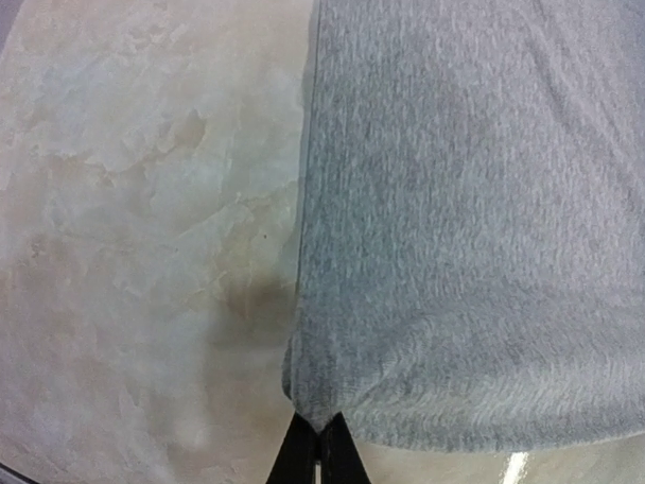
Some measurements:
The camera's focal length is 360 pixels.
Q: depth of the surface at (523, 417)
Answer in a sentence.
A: The range from the camera to the surface at (523, 417) is 16 centimetres.
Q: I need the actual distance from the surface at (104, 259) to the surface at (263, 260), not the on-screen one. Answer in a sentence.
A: The straight-line distance between the surface at (104, 259) and the surface at (263, 260) is 9 centimetres.
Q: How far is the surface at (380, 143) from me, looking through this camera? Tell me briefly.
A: The depth at the surface at (380, 143) is 17 centimetres.
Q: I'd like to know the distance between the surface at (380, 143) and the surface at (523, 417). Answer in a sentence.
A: Measured point to point, the surface at (380, 143) and the surface at (523, 417) are 16 centimetres apart.
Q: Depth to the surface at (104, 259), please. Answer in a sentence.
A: The distance from the camera to the surface at (104, 259) is 16 centimetres.
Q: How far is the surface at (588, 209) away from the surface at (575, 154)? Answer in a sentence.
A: The straight-line distance between the surface at (588, 209) and the surface at (575, 154) is 3 centimetres.
